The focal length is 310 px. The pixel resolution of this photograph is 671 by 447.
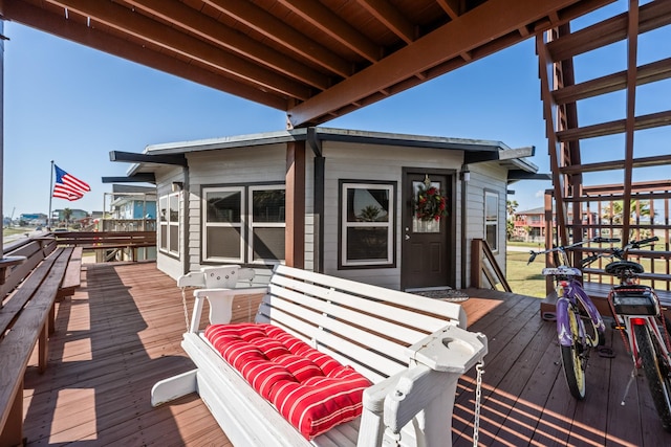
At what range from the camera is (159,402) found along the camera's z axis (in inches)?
76.8

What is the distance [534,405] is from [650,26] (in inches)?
98.5

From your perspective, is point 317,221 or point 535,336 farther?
point 317,221

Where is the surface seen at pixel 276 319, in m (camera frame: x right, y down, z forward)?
(-0.42, 0.68, 2.19)

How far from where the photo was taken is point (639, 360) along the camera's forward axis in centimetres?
189

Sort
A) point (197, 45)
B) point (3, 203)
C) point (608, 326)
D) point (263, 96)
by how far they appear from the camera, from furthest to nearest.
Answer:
point (608, 326), point (263, 96), point (197, 45), point (3, 203)

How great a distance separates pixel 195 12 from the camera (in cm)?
184

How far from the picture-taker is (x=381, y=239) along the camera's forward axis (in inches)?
201

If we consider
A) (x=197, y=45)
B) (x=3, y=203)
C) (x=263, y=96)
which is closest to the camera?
(x=3, y=203)

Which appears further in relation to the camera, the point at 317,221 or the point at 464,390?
the point at 317,221

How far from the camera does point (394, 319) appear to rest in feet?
4.68

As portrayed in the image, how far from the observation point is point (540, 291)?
8.56 meters

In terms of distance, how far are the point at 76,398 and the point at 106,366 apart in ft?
1.51

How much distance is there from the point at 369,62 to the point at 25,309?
301cm

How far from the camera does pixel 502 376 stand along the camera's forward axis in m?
2.33

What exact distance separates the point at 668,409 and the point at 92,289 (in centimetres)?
690

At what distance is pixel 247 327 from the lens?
2062 millimetres

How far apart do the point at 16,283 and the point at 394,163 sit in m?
4.63

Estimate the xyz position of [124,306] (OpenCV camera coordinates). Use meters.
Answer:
(-2.88, 1.13, 4.21)

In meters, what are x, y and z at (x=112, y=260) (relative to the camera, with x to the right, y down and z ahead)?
(-7.87, 1.30, 10.93)

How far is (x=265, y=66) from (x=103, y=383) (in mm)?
2674

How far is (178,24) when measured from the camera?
71.4 inches

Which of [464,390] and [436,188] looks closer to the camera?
[464,390]
